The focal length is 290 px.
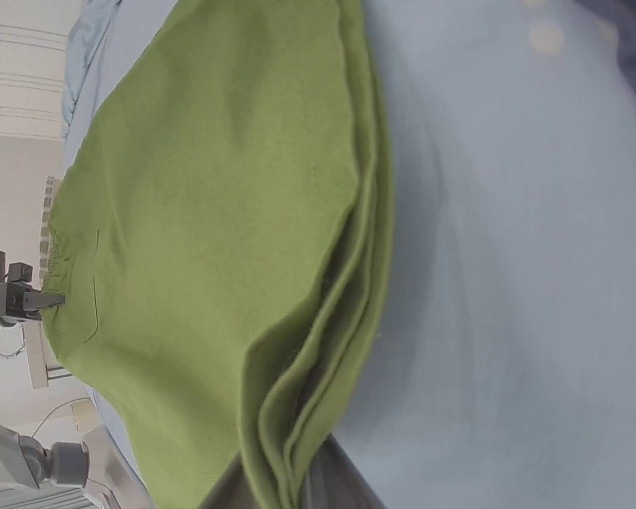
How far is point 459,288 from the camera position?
2.94 inches

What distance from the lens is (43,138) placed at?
1671 millimetres

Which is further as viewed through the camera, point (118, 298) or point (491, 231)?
point (118, 298)

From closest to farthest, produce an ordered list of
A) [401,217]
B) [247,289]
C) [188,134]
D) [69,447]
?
[401,217], [247,289], [188,134], [69,447]

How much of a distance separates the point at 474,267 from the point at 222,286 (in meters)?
0.100

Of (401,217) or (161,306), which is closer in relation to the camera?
(401,217)

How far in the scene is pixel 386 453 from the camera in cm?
8.4

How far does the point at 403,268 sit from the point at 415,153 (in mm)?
34

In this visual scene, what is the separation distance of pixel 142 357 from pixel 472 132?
8.38 inches

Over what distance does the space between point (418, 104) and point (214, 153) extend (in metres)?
0.093

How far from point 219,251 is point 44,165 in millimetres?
2891

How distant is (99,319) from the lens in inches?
8.75

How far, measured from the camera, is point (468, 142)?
0.074 metres

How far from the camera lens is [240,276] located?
0.392 ft

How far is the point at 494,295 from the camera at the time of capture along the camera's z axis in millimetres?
69

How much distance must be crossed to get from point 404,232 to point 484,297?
0.029 metres

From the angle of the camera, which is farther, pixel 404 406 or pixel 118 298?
pixel 118 298

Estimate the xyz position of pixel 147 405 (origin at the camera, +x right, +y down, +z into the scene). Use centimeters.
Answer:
(-10.8, 9.6, 15.2)

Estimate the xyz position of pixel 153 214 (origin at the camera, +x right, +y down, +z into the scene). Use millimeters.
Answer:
(-102, -27, 164)

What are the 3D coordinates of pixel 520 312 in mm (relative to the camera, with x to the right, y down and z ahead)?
(51, 13, 65)

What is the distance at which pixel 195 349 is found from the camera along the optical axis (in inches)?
5.47

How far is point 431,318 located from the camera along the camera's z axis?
79 millimetres

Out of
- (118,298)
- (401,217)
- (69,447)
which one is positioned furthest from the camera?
(69,447)
